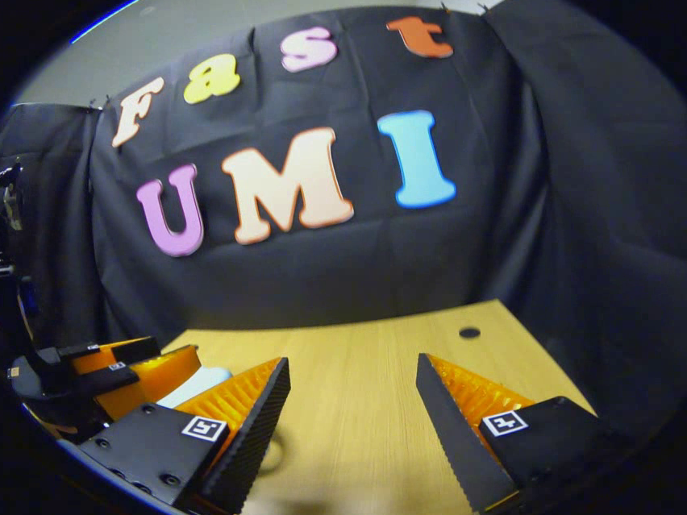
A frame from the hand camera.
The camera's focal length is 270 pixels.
> I'd like the distance from the camera to the spot at 518,118. Give it in centimeters. Round it.
Roughly 55 cm from the viewpoint.
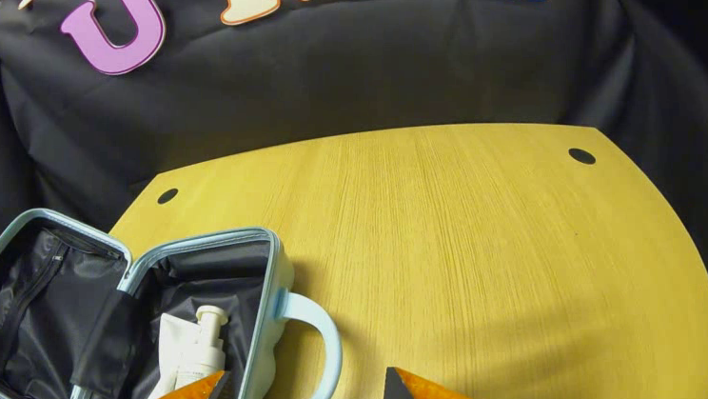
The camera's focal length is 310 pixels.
> I'd like the distance from the camera to the white pump bottle at 203,359. Give it in centimeters. Round it.
Roughly 23 cm from the viewpoint.
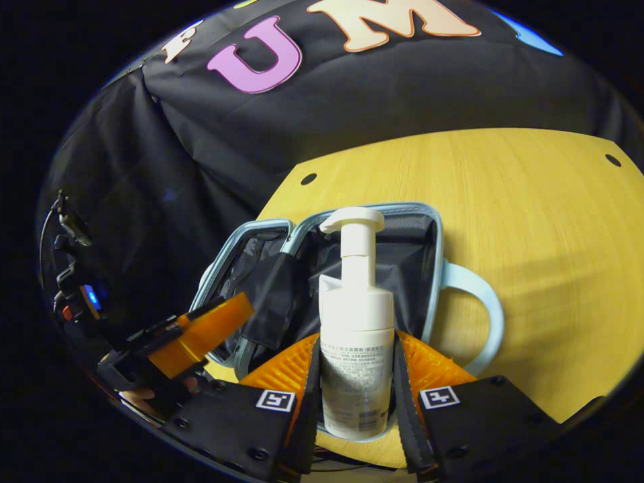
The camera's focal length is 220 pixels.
> I'd like the distance from the camera to the white pump bottle at 356,335. Give it in centimeters. Round it.
Roughly 11 cm from the viewpoint.
